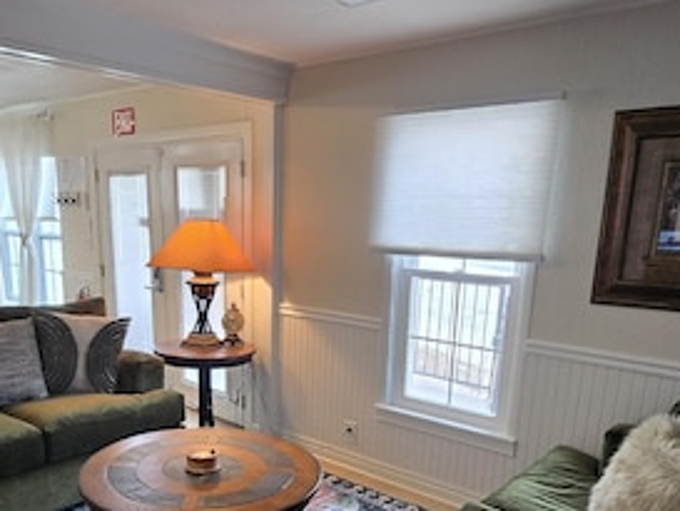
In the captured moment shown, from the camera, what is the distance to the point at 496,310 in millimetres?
3170

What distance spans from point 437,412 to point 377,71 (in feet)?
5.80

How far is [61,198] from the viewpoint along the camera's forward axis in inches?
212

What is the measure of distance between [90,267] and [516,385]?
145 inches

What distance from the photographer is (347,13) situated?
2.89 meters

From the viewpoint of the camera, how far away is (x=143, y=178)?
4.68 m

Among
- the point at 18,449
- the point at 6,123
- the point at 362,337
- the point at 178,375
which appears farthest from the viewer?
the point at 6,123

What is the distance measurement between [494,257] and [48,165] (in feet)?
14.0

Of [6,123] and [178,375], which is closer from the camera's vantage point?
[178,375]

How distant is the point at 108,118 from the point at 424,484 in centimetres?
354

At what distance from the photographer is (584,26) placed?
2.89m

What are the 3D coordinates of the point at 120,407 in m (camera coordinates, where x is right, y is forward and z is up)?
(-1.09, 2.99, -0.76)

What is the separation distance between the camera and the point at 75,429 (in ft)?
9.08

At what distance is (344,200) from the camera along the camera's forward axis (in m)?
3.60

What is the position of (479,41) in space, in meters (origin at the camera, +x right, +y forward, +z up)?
(0.59, 3.16, 0.90)

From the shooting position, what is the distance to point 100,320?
134 inches

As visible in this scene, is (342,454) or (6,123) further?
(6,123)

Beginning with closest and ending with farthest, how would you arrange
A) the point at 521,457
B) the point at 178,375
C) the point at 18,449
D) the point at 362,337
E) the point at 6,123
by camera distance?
the point at 18,449, the point at 521,457, the point at 362,337, the point at 178,375, the point at 6,123

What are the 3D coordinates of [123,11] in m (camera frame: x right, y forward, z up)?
(-0.95, 2.92, 1.01)

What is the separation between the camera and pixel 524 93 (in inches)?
118

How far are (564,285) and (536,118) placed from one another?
716 millimetres

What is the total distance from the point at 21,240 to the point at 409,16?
4624 mm

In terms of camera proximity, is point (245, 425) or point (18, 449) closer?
point (18, 449)
